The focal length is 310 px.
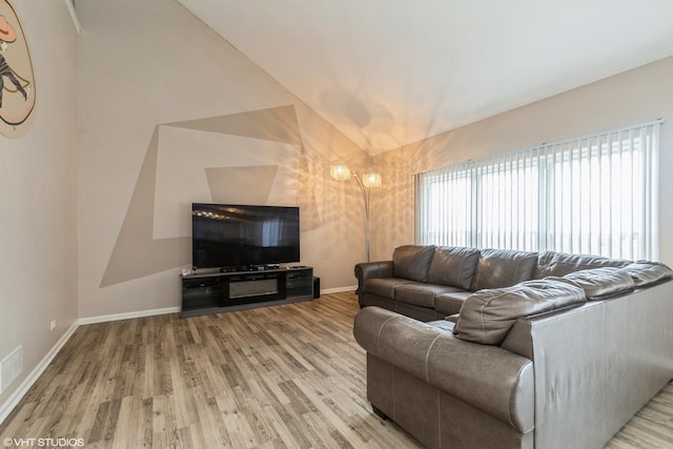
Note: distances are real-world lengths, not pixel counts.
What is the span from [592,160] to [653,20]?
3.88 feet

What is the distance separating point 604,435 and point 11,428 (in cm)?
335

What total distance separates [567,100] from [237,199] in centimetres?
441

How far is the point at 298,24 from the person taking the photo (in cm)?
394

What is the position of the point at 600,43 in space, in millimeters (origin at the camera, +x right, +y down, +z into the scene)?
(2323, -1589, 2740)

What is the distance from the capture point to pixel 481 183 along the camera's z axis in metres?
4.23

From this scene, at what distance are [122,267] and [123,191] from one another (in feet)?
3.30

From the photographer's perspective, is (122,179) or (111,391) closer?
(111,391)

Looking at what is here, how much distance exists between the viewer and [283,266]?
5.24 m

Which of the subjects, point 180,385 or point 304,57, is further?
point 304,57

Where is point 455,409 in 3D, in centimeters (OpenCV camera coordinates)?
(54, 84, 142)

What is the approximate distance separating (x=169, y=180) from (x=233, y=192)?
89 cm

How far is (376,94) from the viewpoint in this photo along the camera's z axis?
4.51m

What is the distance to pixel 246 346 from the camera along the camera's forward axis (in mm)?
3172

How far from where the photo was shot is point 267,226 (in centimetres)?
488

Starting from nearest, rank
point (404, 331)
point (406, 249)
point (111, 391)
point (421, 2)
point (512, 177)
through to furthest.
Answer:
point (404, 331) < point (111, 391) < point (421, 2) < point (512, 177) < point (406, 249)

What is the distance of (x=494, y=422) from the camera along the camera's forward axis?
1270 mm

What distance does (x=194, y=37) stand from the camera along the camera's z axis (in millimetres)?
4574

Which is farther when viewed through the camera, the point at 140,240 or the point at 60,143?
the point at 140,240

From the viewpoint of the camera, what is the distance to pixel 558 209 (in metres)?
3.40

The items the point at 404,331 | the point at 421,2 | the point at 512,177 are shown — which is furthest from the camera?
the point at 512,177

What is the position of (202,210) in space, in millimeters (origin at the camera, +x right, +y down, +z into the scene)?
(-1881, -192, 4375)

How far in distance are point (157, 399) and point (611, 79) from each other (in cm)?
477
